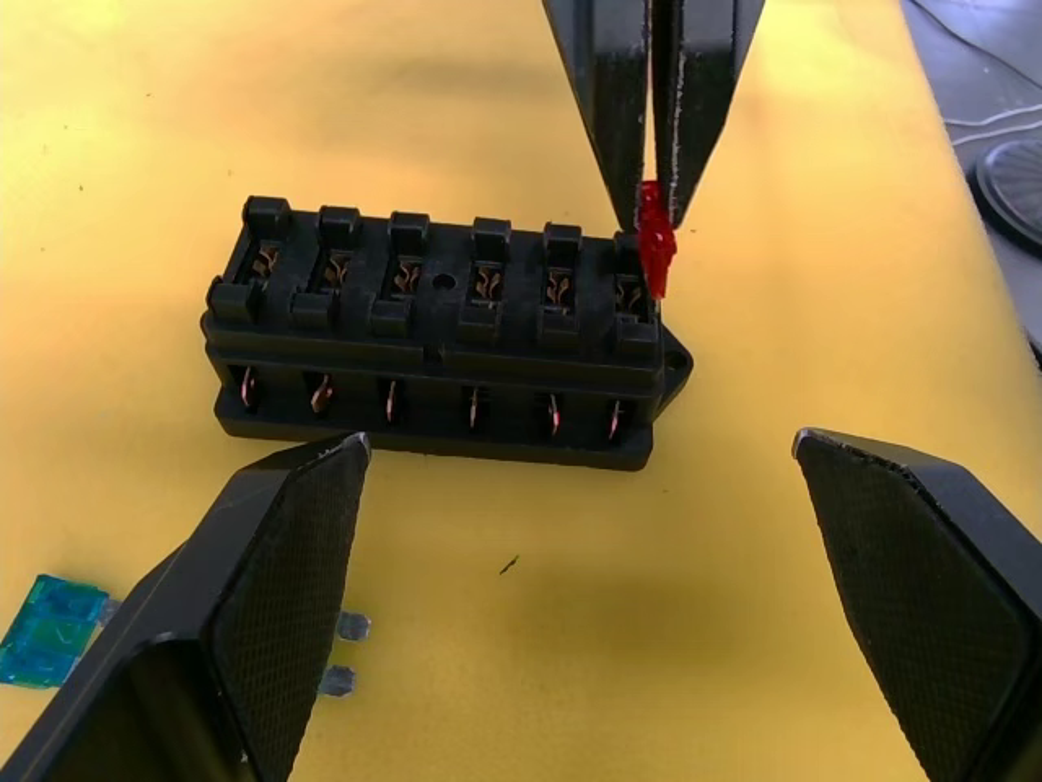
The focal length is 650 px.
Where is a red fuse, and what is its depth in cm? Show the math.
Location: (655, 241)
Edges: (652, 180), (662, 299)
Size in the image = √((662 − 652)² + (299 − 180)²) = 119 px
True size ≈ 2.3 cm
Depth = focal length × true size ÷ size in the image = 650 × 2.3 ÷ 119 = 12.6 cm
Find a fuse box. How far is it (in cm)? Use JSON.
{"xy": [440, 334], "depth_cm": 12.9}
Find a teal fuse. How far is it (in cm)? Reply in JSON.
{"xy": [51, 624], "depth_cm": 11.4}
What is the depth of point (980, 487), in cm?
7.2
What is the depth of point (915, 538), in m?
0.07
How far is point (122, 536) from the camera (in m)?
0.13
